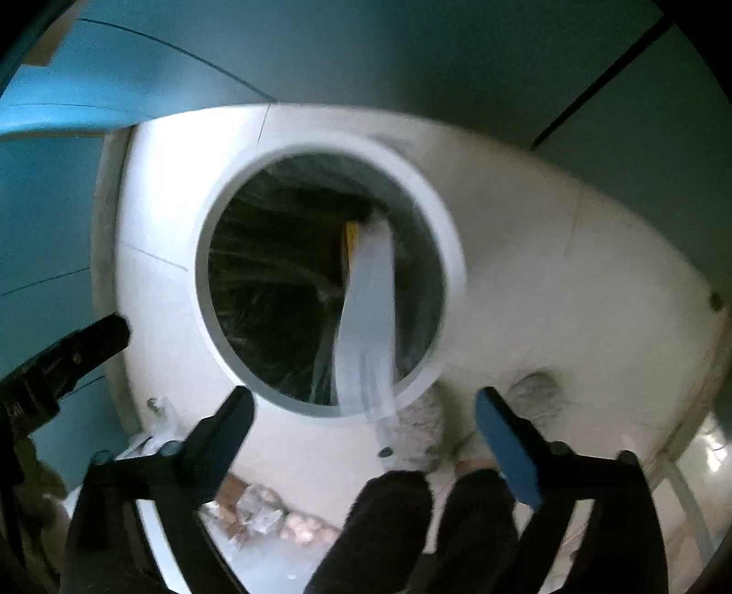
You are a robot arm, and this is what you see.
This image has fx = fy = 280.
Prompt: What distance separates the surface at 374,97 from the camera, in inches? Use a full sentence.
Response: The estimated depth of the surface at 374,97 from the camera is 11.6 in.

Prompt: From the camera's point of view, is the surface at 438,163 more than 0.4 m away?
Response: No.

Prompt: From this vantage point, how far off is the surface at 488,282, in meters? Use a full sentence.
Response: The surface at 488,282 lies at roughly 0.352 m from the camera.

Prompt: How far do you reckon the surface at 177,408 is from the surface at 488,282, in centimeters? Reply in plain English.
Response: Straight-line distance, the surface at 177,408 to the surface at 488,282: 89.4 cm.

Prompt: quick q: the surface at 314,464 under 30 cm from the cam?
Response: No.

